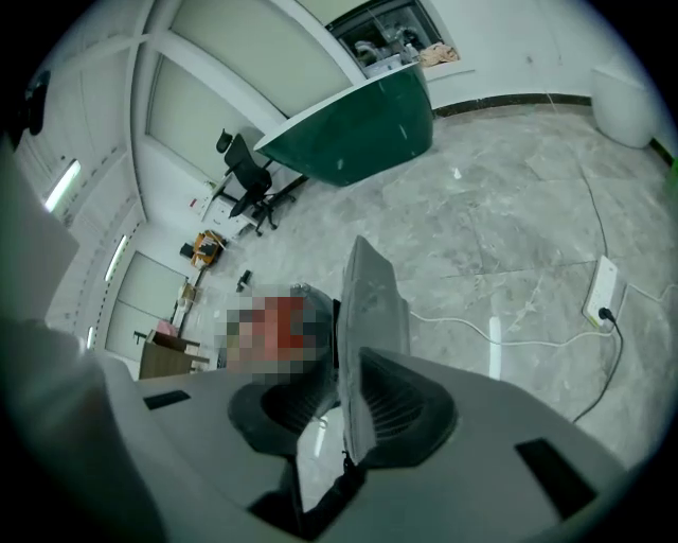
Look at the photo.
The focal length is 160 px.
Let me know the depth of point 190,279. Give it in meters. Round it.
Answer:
It's 4.42 meters away.
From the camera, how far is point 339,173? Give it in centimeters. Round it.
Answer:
Approximately 102 centimeters.
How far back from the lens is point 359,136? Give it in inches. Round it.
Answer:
I'd estimate 29 inches.
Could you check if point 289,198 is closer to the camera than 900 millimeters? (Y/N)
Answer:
N
